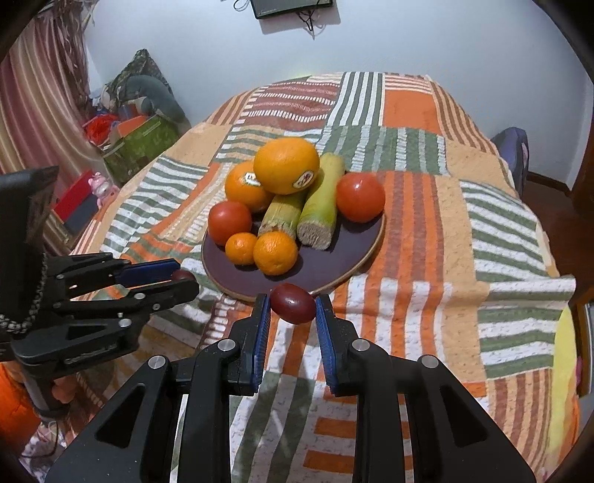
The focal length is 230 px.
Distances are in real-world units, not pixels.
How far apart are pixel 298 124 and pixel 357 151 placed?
0.16m

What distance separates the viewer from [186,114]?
52.15 inches

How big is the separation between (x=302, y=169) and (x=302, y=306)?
0.405ft

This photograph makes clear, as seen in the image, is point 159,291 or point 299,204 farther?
point 299,204

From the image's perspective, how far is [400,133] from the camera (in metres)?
0.32

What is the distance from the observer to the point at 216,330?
17.7 cm

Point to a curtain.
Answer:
(46, 93)

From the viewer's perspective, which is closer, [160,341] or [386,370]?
[386,370]

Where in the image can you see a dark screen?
[290,7]

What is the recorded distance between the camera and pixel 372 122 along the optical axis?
350 mm

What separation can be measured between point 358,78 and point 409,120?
22.4 centimetres

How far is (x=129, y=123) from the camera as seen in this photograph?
1032 mm

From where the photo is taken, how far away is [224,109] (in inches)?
18.29

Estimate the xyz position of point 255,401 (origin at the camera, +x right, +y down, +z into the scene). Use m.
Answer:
(-0.023, 0.106, 0.130)

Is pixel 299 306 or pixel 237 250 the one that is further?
pixel 237 250

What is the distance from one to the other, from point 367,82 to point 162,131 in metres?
1.42

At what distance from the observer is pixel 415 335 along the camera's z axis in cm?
14.4

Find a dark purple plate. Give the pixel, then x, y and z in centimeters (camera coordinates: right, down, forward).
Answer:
[334,268], at (3.6, 1.7, 18.3)

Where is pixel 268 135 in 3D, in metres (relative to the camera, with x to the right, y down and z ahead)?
(-0.041, -0.215, 0.409)

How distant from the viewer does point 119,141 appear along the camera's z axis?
103.7cm
